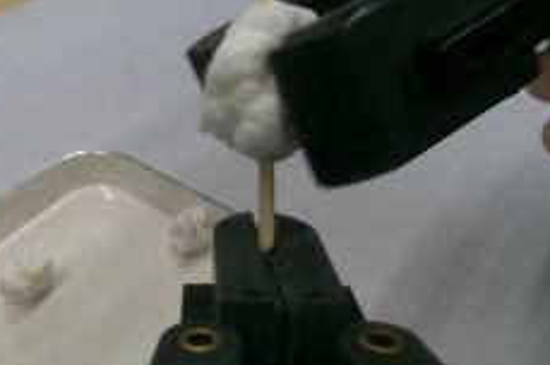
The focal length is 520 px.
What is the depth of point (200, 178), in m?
0.28
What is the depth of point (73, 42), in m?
0.40
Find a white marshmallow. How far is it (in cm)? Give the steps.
Pixel: (25, 279)
Edge pixels: (25, 258), (25, 301)
Size in the image = 301 - 258 = 43 px
Actual size: about 1.8 cm
Distance = focal length * actual size / size in the image = 520 * 1.8 / 43 = 21.8 cm
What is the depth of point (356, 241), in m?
0.25
